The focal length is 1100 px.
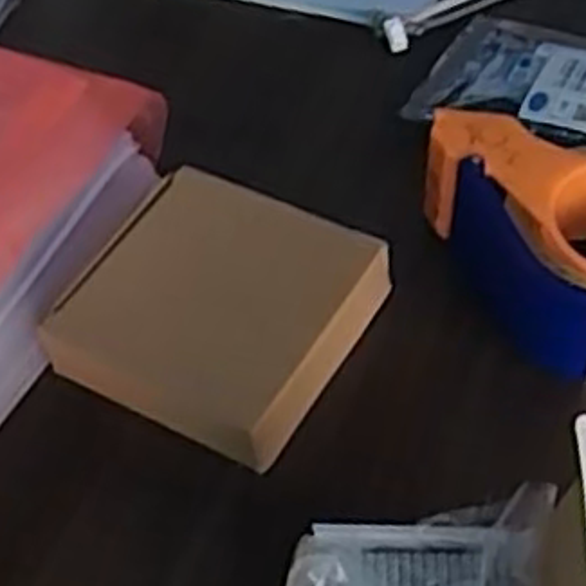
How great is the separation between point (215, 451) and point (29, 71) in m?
0.258

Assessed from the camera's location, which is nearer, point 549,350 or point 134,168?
point 549,350

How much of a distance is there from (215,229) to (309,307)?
79mm

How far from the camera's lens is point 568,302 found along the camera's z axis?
0.521m

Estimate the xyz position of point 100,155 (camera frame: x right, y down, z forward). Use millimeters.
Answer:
(-109, -77, 626)

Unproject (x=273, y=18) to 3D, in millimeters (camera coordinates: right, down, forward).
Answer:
(-14, -188, 765)

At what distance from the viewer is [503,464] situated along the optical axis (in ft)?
1.722

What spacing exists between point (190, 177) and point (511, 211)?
18.0 cm

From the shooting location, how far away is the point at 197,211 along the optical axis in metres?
0.594

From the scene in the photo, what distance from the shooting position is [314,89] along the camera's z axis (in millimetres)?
737

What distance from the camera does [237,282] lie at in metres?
0.557

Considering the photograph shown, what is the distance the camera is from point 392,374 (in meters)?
0.574

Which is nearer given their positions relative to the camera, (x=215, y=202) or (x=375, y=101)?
(x=215, y=202)

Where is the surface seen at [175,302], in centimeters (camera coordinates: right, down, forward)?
(-5.9, 0.5, 55.2)

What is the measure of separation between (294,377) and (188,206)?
13.0 centimetres

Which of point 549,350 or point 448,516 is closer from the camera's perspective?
point 448,516

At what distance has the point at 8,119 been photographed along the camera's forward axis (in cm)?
61.8

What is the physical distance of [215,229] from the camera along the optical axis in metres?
0.583

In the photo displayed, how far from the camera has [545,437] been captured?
0.523 m

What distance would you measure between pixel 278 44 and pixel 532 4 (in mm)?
174

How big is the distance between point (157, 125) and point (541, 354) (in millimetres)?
278

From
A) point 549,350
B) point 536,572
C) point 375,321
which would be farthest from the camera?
point 375,321

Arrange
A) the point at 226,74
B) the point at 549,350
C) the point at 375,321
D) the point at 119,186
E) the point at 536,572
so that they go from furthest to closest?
the point at 226,74 > the point at 119,186 > the point at 375,321 > the point at 549,350 > the point at 536,572
